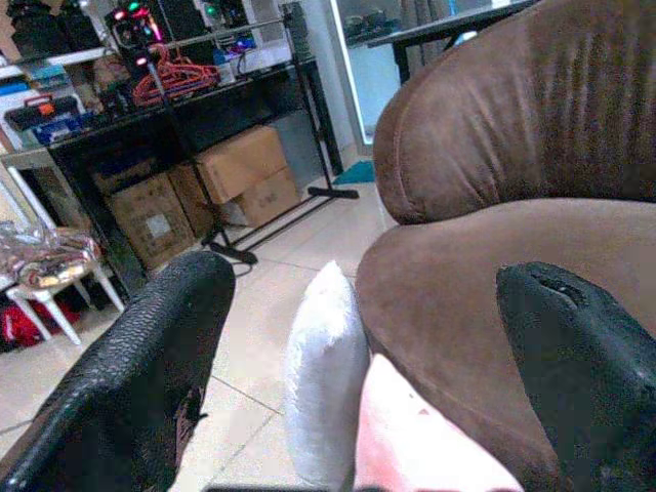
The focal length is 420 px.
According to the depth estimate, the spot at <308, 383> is 649mm from the camera.
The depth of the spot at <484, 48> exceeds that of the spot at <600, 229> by 172mm.
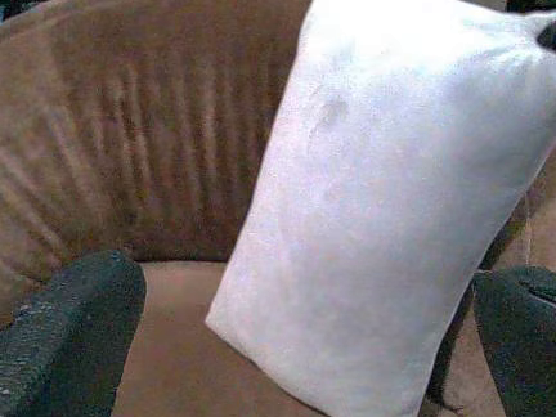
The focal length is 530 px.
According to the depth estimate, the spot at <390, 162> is 441mm from the camera.
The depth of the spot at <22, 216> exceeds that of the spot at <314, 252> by 171mm.
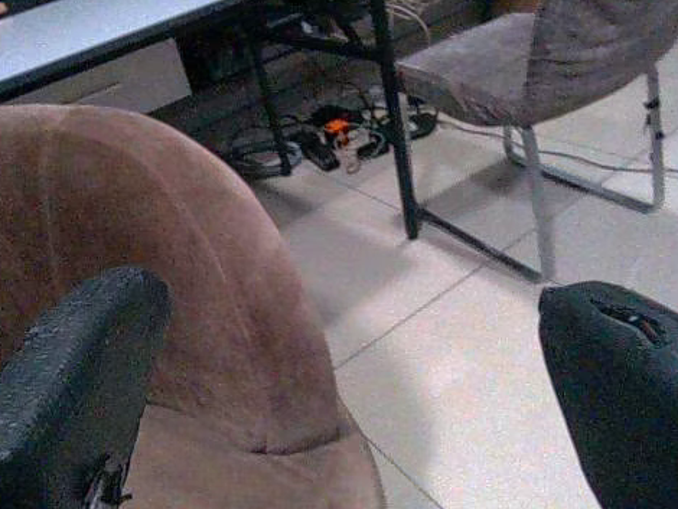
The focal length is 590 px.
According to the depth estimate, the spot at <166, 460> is 615mm from the camera.
